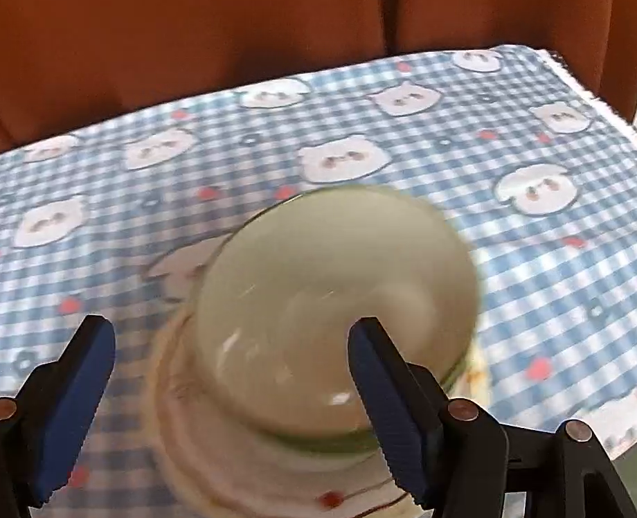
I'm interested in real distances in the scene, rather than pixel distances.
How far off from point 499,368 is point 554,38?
0.617 metres

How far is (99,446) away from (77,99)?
1.608 ft

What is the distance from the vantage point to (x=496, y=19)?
0.610 metres

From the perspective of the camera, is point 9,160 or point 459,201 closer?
point 459,201

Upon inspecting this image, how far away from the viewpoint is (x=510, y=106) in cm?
52.2

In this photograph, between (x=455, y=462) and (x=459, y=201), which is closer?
(x=455, y=462)

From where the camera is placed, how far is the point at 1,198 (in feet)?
1.453

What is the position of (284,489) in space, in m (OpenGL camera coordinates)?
(-0.012, -0.117, -0.193)

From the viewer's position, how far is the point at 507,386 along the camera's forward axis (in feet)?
0.908

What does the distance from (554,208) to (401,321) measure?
28.6cm

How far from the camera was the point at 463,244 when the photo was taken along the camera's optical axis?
17.8cm

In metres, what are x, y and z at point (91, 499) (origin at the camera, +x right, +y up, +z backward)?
(-0.139, -0.167, -0.222)

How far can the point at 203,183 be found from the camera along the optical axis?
1.436ft

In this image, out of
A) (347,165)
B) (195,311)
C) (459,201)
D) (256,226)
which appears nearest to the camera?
(195,311)

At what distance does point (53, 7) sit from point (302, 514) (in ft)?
1.935

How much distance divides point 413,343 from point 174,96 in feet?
1.719

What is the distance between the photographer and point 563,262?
33.8cm

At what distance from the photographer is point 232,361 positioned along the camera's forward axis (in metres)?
0.174

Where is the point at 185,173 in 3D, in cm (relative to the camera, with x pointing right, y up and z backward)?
(-14.8, 9.5, -45.3)

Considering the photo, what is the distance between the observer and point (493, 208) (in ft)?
1.288

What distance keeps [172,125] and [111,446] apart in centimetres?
42.3

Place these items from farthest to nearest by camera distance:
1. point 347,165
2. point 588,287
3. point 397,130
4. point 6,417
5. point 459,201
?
1. point 397,130
2. point 347,165
3. point 459,201
4. point 588,287
5. point 6,417
